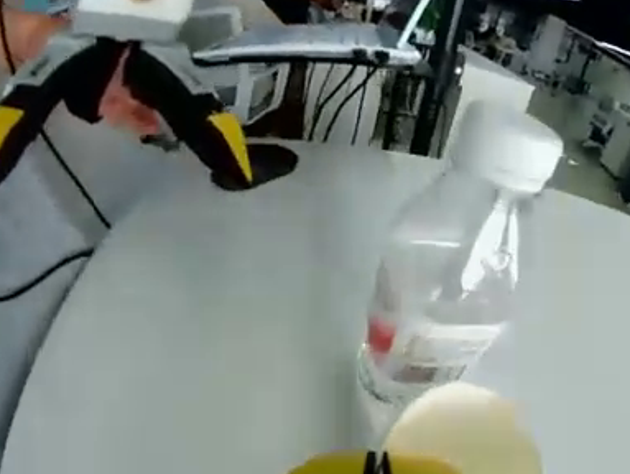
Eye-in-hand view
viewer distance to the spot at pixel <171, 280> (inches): 10.5
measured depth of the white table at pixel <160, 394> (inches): 7.5
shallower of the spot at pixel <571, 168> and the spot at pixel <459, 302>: spot at pixel <459, 302>
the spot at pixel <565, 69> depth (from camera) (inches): 146.6
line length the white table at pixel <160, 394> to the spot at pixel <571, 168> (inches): 136.7
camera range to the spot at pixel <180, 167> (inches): 16.3
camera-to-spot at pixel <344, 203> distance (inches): 14.2
